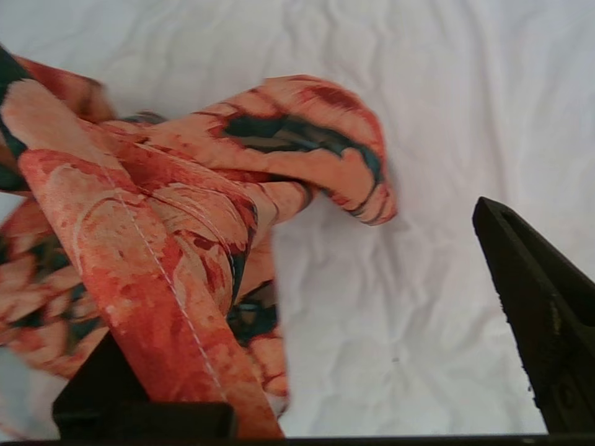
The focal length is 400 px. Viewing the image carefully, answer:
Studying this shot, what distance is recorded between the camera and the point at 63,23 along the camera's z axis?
520 millimetres

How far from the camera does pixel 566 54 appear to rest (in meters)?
0.407

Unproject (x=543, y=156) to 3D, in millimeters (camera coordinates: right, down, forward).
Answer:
(259, -71, 401)

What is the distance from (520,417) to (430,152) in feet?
0.944

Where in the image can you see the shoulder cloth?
[129,247]

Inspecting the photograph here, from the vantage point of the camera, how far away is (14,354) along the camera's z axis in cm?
47.3

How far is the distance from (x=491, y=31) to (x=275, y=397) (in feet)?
1.519

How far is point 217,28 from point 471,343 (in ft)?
1.514

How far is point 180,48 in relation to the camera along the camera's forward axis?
0.488 metres

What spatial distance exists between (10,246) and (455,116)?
0.524 meters

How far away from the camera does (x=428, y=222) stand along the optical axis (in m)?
0.418

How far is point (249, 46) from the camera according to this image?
1.553 ft

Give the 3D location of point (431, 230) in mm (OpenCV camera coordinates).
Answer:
(142, 7, 416)

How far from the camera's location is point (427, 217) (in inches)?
16.46

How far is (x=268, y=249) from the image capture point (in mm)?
440
